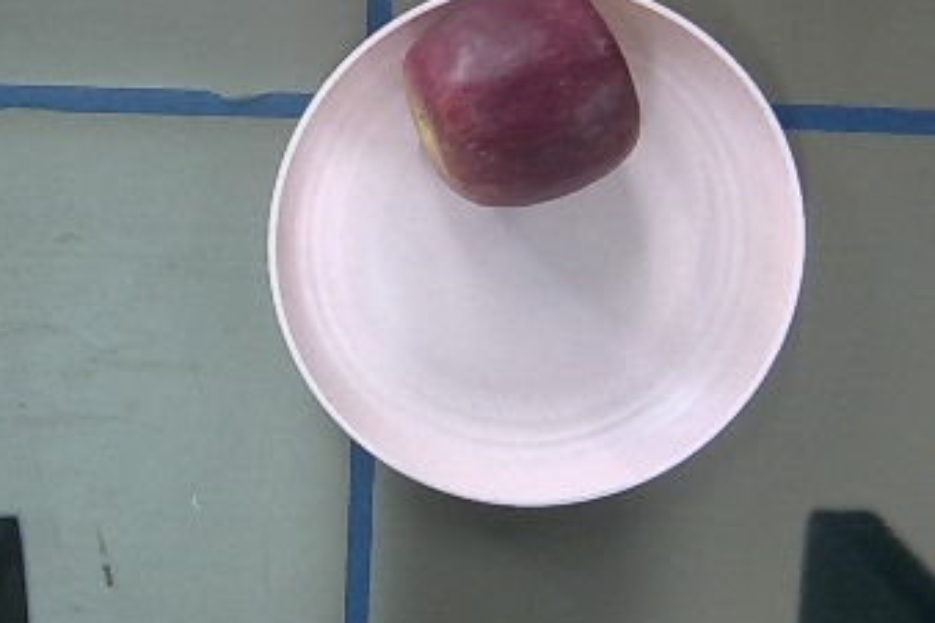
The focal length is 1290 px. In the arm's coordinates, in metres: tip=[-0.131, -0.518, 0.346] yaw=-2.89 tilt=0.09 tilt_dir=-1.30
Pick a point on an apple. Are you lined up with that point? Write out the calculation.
Apple: at (519, 81)
Spot straight below the gripper: (371, 236)
Error right in the picture ≈ 0.048 m
Error up in the picture ≈ 0.058 m
Picture right, in the arm's axes = (cos(yaw), sin(yaw)) = (cos(-2.89), sin(-2.89)) = (-0.969, -0.249)
Picture up, in the arm's axes = (-sin(yaw), cos(yaw)) = (0.249, -0.969)
Move = error right × picture right + error up × picture up = 0.048 × (-0.969, -0.249) + 0.058 × (0.249, -0.969) = (-0.032, -0.068) m
Goal = tip + move = (-0.131, -0.518) + (-0.032, -0.068) = (-0.163, -0.586) m
Length of the move = √((-0.032)² + (-0.068)²) = 0.075 m
Lined up (within 0.02 m)? 0.075 ≥ 0.02, so no
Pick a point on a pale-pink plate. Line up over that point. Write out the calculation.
Pale-pink plate: at (530, 356)
Spot straight below the gripper: (371, 236)
Error right in the picture ≈ 0.062 m
Error up in the picture ≈ -0.049 m
Picture right, in the arm's axes = (cos(yaw), sin(yaw)) = (cos(-2.89), sin(-2.89)) = (-0.969, -0.249)
Picture up, in the arm's axes = (-sin(yaw), cos(yaw)) = (0.249, -0.969)
Move = error right × picture right + error up × picture up = 0.062 × (-0.969, -0.249) + (-0.049) × (0.249, -0.969) = (-0.072, 0.032) m
Goal = tip + move = (-0.131, -0.518) + (-0.072, 0.032) = (-0.203, -0.486) m
Length of the move = √((-0.072)² + 0.032²) = 0.079 m
Lined up before moving (within 0.02 m)? 0.079 ≥ 0.02, so no
